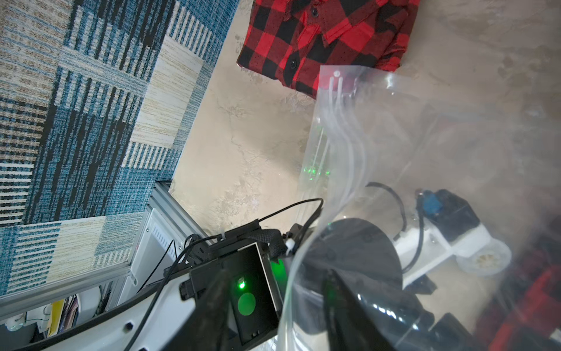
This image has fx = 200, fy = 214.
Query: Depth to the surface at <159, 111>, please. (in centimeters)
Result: approx. 52 cm
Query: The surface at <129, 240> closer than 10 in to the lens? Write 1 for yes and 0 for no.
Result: 0
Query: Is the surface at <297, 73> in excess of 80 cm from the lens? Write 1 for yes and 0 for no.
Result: 0
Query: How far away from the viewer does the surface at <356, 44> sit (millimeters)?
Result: approx. 290 mm
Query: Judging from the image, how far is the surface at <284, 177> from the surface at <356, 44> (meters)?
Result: approx. 0.24 m
